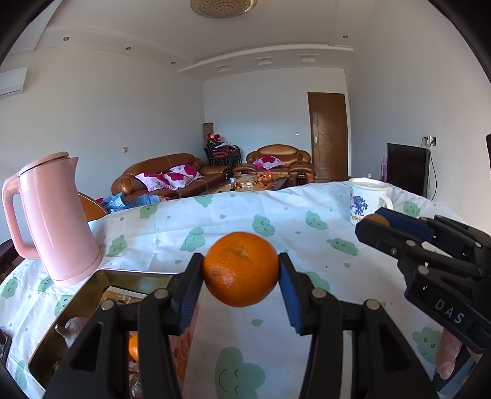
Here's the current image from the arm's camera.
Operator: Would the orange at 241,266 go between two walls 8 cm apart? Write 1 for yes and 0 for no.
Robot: 1
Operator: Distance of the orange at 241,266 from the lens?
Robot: approximately 95 mm
